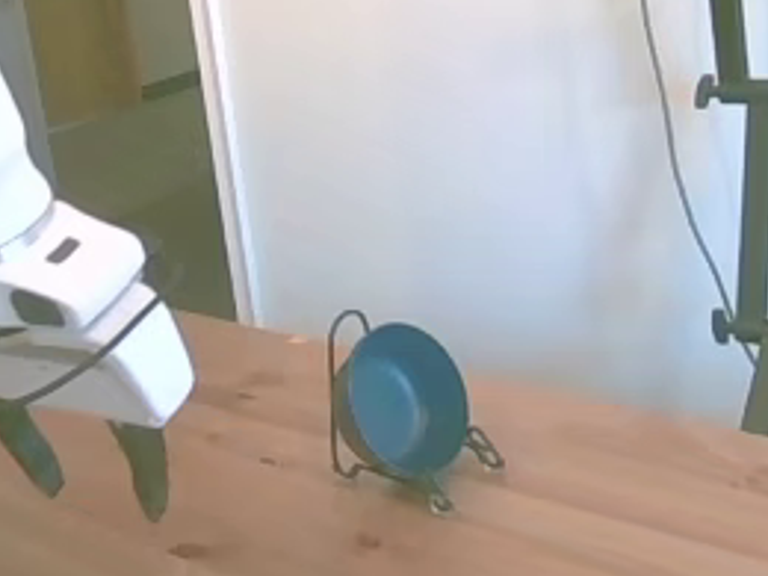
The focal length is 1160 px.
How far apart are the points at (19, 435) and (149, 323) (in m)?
0.169
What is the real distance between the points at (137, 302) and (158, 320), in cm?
1.6
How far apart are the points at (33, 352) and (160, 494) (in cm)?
13.0
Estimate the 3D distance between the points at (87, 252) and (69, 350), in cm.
6.3
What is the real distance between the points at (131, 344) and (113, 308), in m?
0.022
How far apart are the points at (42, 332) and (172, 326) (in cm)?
7.2
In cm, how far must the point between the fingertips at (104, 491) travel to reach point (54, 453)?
4.5
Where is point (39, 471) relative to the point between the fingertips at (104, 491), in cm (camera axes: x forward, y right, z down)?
0.5, -4.3, -1.2
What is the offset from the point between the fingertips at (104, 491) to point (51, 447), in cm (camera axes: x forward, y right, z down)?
1.4, -3.7, -2.6
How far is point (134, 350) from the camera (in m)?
0.628
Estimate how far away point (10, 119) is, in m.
0.620
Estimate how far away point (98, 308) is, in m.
0.616
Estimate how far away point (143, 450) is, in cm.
69.8
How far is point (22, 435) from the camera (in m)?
0.748
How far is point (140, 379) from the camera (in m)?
0.631
